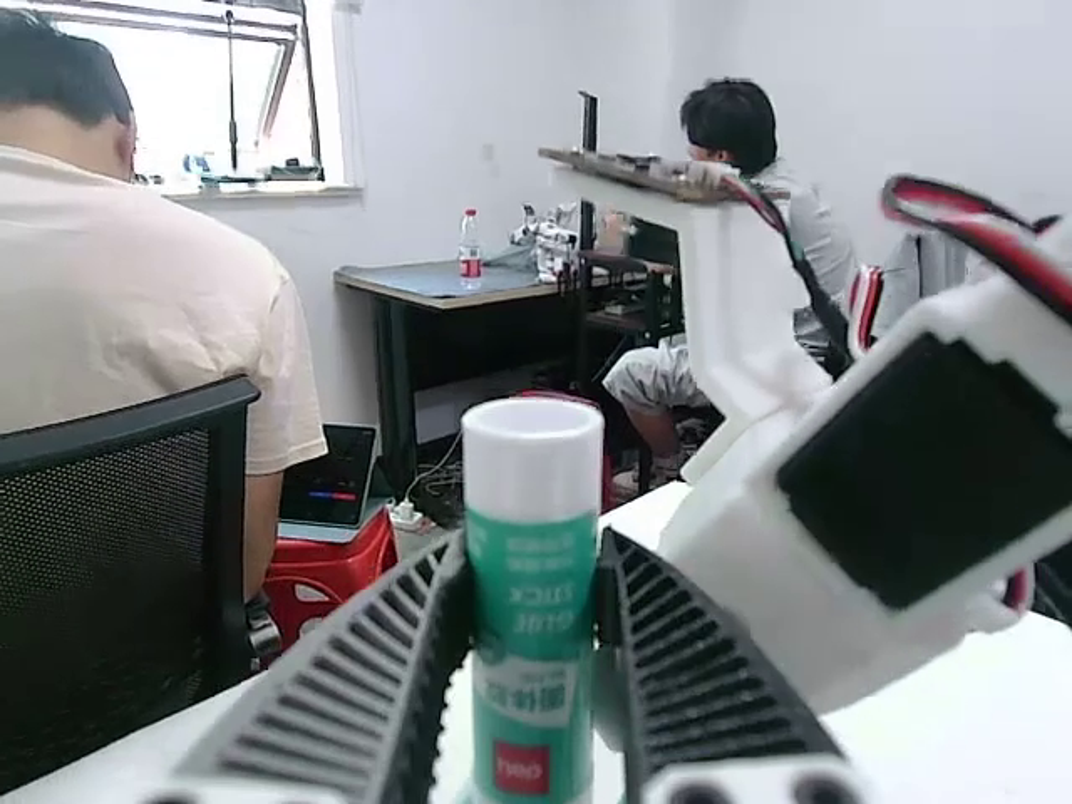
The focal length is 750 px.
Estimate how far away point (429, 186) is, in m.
2.392
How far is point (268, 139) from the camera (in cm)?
211.5
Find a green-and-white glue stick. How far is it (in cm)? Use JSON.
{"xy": [533, 605], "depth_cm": 10.9}
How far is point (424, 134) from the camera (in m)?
2.340
